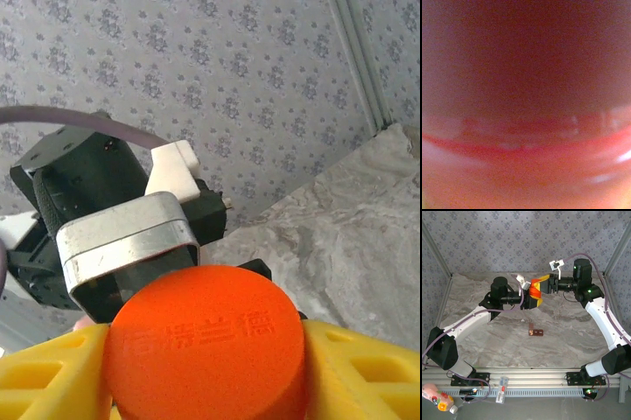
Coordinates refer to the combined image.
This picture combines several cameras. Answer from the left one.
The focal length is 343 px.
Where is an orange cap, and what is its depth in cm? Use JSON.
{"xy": [206, 337], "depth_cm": 7.9}
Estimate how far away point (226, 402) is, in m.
0.07
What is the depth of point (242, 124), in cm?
75.7
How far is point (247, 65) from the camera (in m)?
0.70
